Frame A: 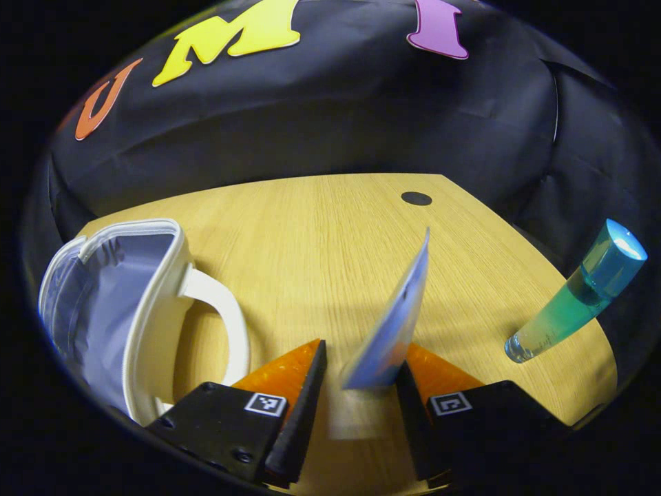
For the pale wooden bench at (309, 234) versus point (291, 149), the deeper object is point (291, 149).
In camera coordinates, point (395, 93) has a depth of 294 mm.
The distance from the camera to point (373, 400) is 107 mm.
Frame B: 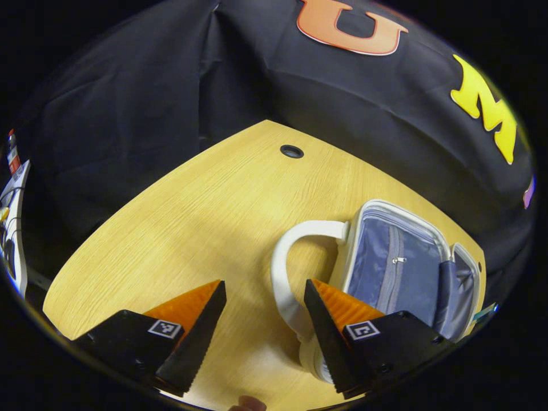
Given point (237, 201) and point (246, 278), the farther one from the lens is point (237, 201).
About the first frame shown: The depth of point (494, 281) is 175 mm.
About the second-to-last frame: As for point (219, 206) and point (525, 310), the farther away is point (219, 206).
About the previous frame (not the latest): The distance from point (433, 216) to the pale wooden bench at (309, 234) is 170 mm.
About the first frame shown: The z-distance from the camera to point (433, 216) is 276 mm.
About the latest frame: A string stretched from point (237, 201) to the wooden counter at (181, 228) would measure 81 mm.
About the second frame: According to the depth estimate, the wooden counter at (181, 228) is 183 mm from the camera.
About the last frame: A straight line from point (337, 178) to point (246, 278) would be 248 mm long.
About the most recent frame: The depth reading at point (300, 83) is 332 mm.
